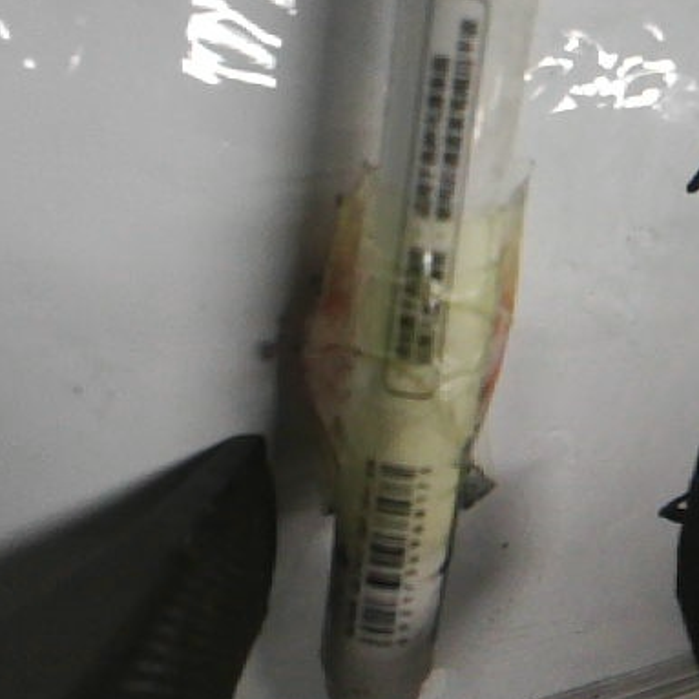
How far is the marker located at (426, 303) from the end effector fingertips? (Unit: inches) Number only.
1.3

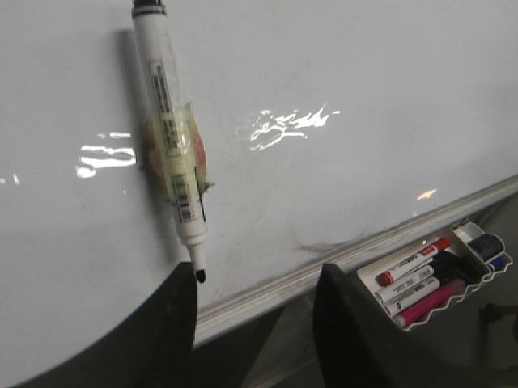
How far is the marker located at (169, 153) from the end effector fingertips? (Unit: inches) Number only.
3.7

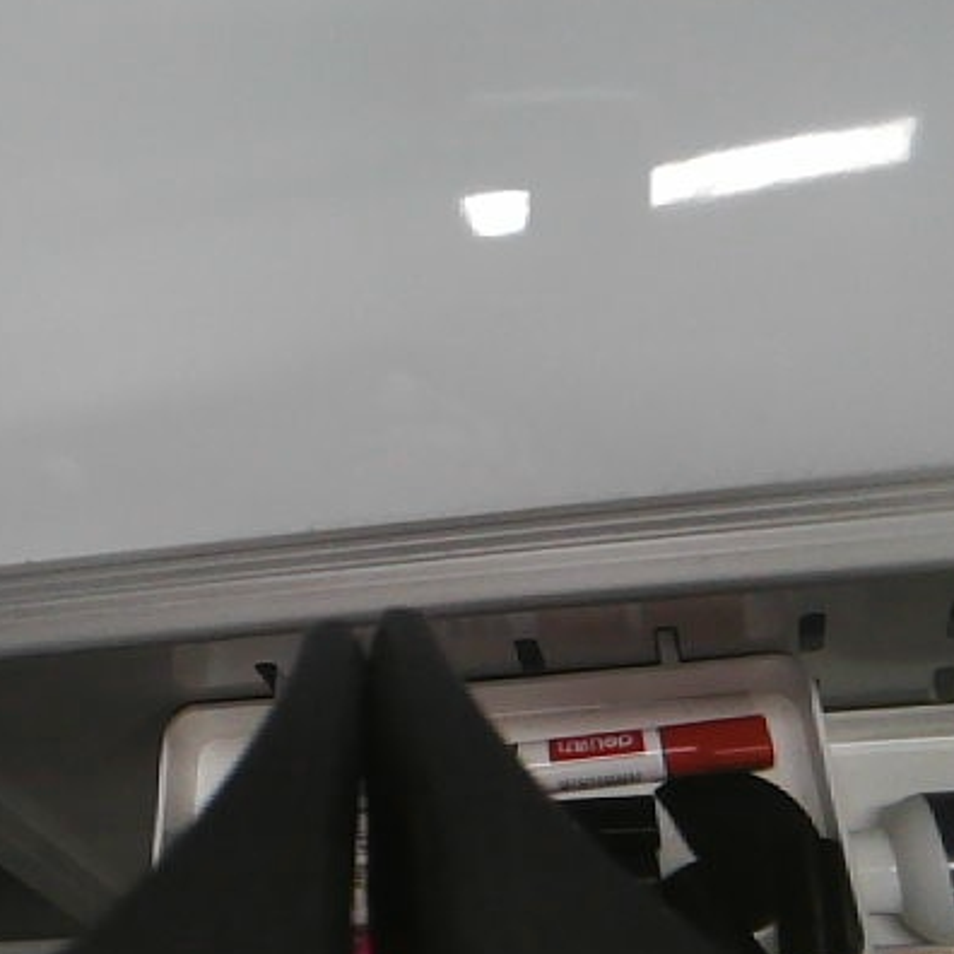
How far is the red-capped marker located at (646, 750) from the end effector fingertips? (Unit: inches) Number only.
10.0

